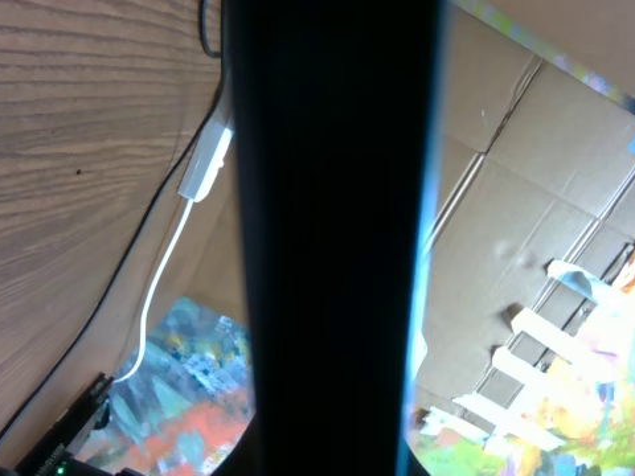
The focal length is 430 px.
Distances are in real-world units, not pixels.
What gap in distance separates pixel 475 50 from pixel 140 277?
0.743 meters

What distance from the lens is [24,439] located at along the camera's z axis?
0.426 m

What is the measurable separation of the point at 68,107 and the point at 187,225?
0.441 metres

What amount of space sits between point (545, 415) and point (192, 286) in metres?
0.960

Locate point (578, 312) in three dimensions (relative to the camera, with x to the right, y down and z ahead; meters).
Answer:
(0.623, 0.178, 0.998)

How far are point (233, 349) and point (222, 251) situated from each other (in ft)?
0.829

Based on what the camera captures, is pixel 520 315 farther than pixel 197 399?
No

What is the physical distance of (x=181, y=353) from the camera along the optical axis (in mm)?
1071

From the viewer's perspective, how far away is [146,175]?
0.395 metres

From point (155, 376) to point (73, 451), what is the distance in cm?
57.9

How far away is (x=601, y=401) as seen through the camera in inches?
42.28

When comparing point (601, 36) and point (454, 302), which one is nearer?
point (601, 36)

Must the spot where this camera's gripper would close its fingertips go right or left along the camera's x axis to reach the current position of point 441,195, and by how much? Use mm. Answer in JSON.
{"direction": "right", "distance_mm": 268}

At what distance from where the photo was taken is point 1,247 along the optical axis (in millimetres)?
238

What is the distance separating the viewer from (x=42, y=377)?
39.2 cm

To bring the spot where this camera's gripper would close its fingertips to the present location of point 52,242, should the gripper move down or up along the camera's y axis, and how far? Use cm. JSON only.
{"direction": "up", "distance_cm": 3.1}

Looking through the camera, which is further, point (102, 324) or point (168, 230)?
point (168, 230)

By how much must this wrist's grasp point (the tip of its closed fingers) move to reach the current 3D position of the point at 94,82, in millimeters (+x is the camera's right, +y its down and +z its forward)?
(-129, -122, 152)

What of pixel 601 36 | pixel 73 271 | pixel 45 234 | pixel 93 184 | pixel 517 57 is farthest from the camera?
pixel 517 57

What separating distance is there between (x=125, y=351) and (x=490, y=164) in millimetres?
779

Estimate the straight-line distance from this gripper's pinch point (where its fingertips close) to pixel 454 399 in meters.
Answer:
1.121

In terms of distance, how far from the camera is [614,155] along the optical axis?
88.4 centimetres

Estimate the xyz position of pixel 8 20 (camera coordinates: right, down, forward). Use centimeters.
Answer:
(-12.1, -8.5, 17.1)

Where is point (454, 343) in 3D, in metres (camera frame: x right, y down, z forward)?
(0.336, 0.257, 1.040)

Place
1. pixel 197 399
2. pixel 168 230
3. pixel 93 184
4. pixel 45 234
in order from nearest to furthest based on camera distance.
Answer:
1. pixel 45 234
2. pixel 93 184
3. pixel 168 230
4. pixel 197 399

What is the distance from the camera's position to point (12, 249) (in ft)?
0.813

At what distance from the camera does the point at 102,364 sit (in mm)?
576
